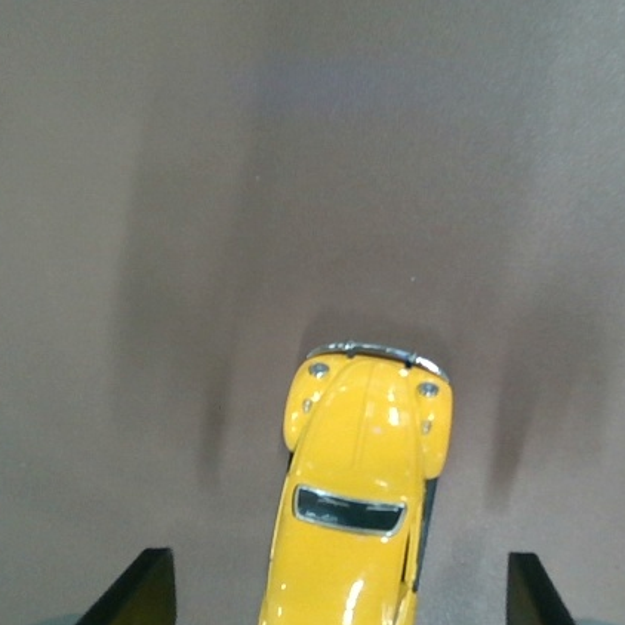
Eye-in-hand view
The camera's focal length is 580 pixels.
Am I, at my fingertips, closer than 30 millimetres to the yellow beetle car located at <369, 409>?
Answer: No
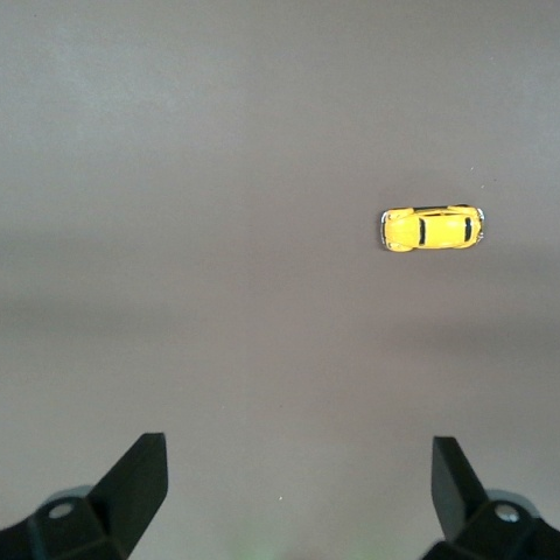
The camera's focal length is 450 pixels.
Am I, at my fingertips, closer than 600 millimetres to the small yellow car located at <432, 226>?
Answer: Yes
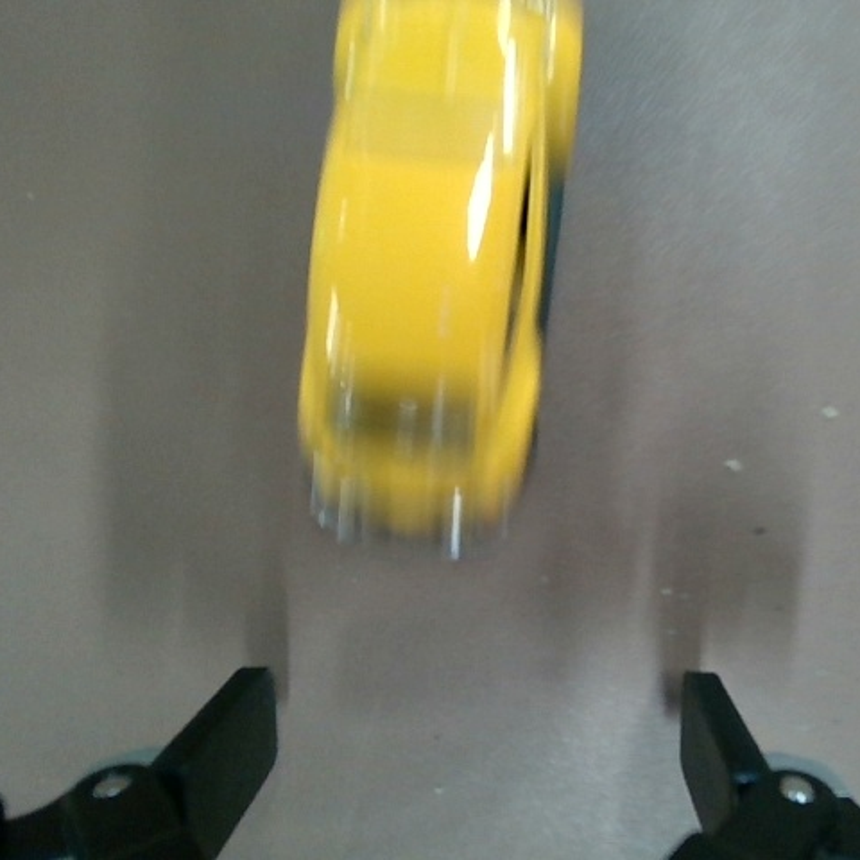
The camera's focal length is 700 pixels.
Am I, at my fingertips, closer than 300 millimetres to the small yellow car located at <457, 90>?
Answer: Yes
